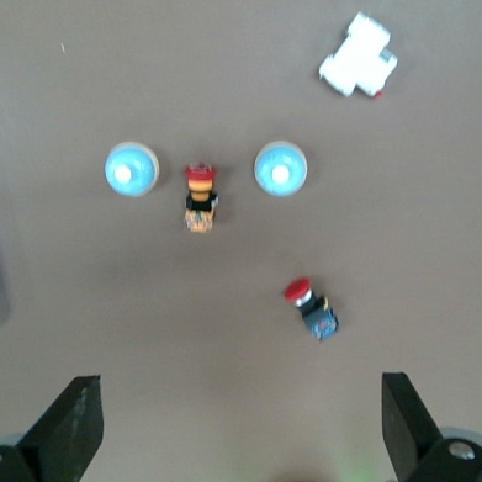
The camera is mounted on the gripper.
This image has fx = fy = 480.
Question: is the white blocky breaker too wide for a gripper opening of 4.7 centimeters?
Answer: yes

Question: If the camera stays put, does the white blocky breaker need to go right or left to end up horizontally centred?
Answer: left

